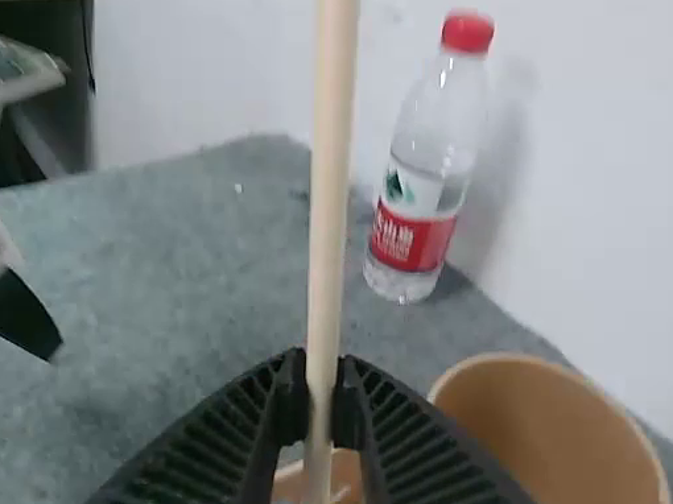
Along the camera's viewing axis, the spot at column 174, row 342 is 419mm out.
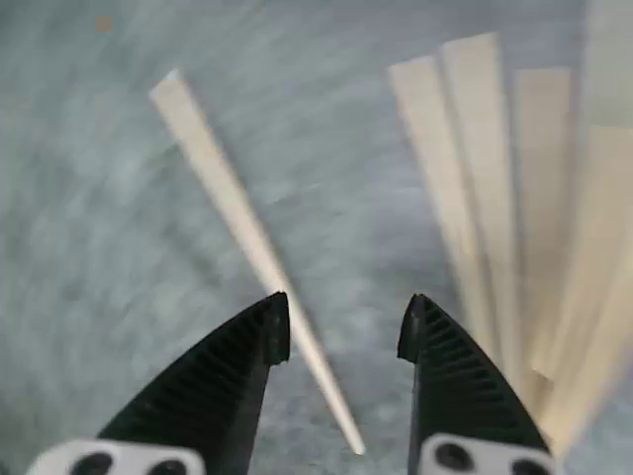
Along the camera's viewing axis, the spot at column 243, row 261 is 185mm out.
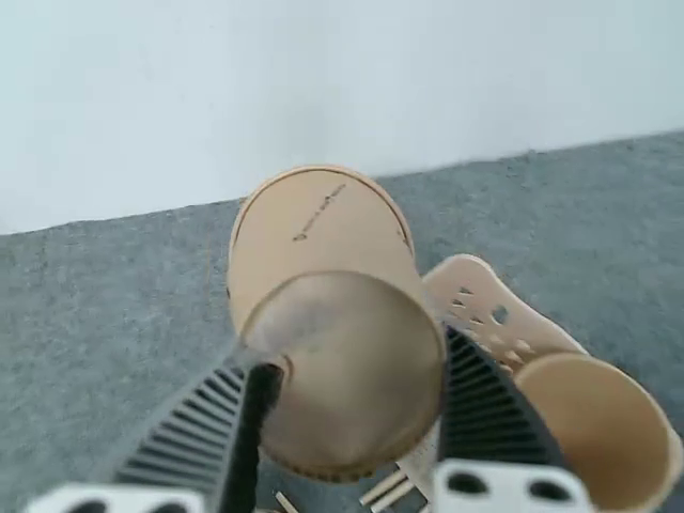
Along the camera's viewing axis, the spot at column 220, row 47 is 378mm out.
